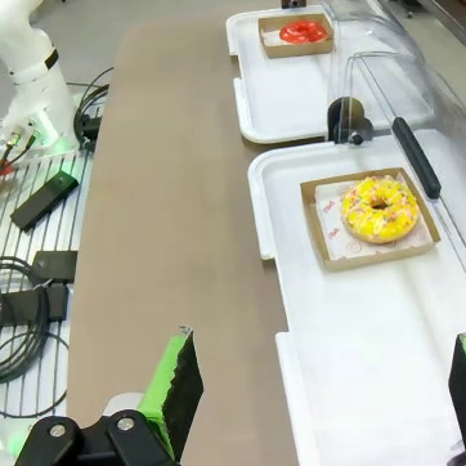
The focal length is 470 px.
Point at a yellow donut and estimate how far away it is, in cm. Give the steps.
Position in the image: (381, 213)
Edge pixels: (343, 209), (417, 209)
Size in pixels = 417 − 343 = 74 px
True size ≈ 9.2 cm
Depth = focal length × true size ÷ size in pixels = 470 × 9.2 ÷ 74 = 58.4 cm
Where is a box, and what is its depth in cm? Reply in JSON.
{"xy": [393, 251], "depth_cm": 52.9}
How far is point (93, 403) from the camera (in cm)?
43.8
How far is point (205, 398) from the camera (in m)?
0.444
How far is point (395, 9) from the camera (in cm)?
292.4
